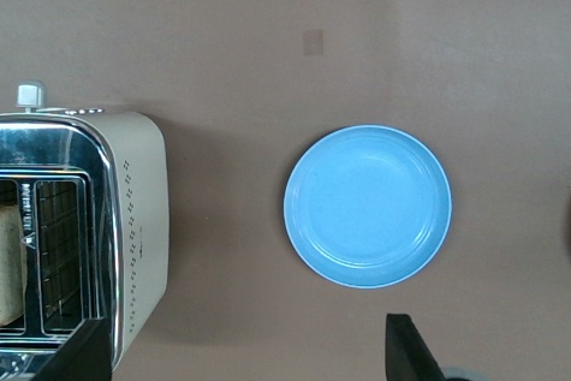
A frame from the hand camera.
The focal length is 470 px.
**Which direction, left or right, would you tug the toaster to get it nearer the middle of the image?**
right

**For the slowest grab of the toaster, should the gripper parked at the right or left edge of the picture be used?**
right

